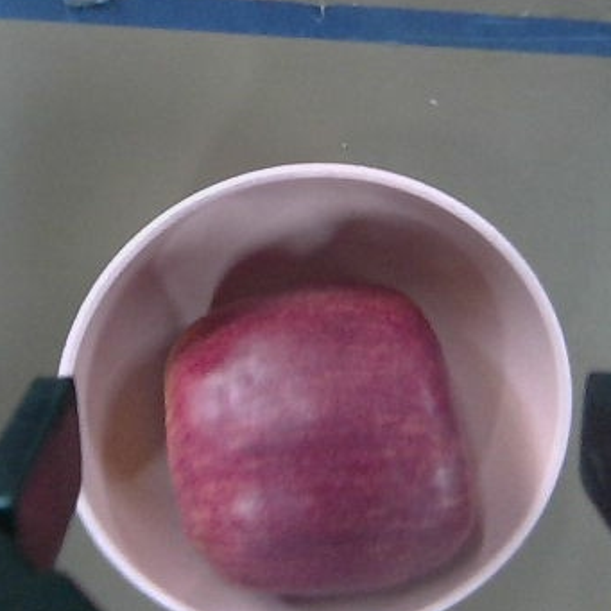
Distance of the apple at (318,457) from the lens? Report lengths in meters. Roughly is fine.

0.19 m

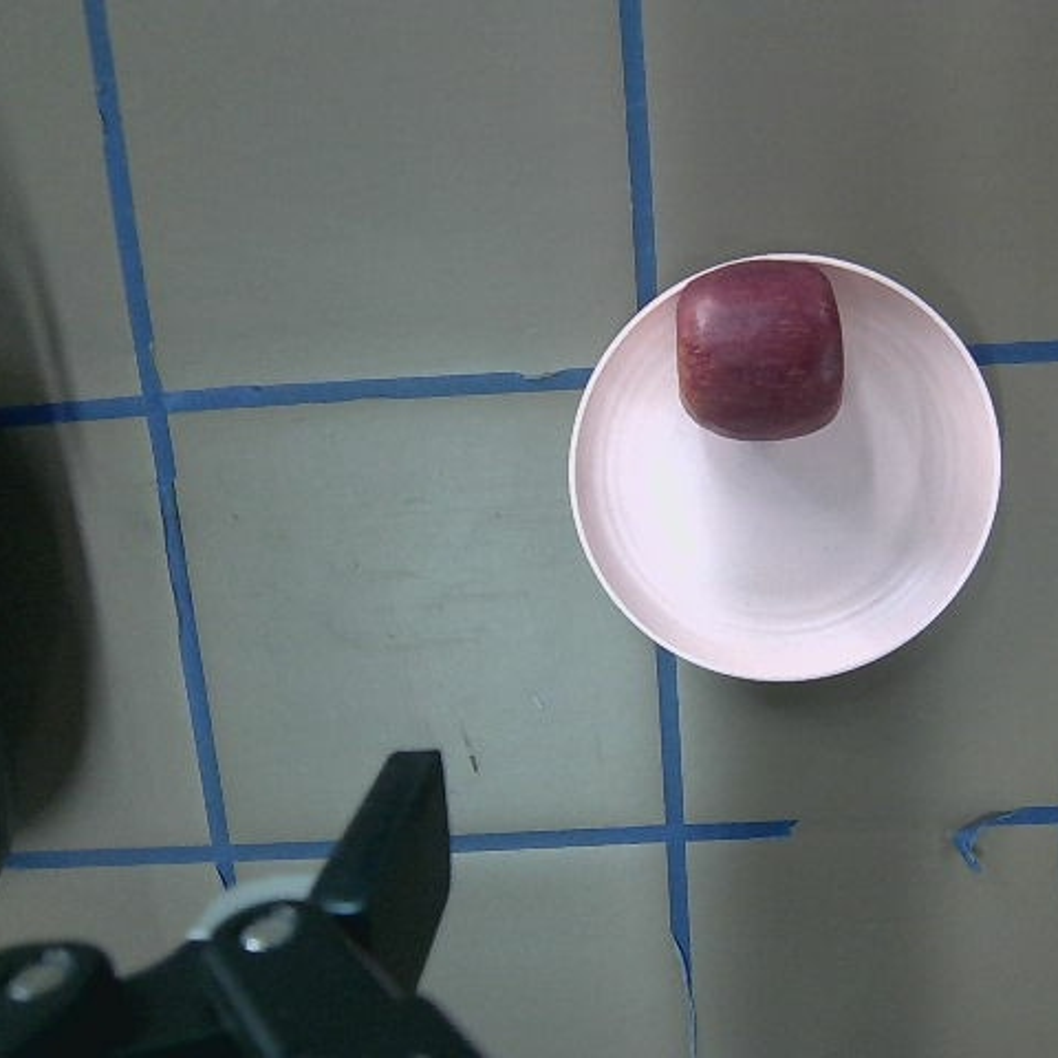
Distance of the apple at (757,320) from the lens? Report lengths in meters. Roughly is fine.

0.40 m

